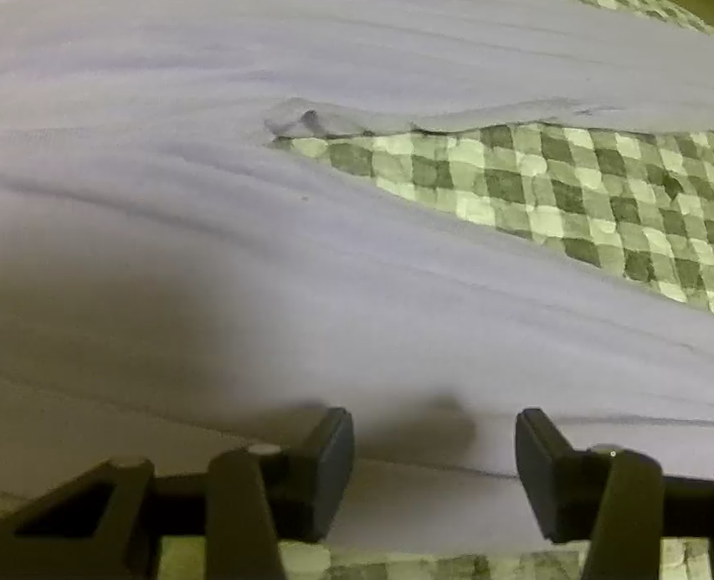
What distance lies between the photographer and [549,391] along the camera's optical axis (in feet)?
0.706

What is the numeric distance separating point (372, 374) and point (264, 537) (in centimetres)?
12.0

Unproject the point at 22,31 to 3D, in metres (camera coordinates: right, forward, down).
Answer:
(-0.144, 0.220, -0.106)

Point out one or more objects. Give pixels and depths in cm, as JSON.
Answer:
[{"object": "checked bedspread", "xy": [649, 205], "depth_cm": 29.3}]

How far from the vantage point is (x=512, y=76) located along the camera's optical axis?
29.6cm

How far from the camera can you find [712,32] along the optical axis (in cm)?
46.7

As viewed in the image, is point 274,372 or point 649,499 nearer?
point 649,499

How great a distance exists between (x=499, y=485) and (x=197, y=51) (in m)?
0.200

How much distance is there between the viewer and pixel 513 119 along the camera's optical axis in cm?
28.6

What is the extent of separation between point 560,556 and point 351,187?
15.1 centimetres

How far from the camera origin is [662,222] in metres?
0.290

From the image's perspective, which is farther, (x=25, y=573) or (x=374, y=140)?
(x=374, y=140)

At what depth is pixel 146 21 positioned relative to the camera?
238 mm

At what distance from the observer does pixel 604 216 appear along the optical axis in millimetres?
278

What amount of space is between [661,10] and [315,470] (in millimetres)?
496

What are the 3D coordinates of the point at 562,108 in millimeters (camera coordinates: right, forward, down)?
(105, 301, -94)

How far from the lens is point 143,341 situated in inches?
7.06
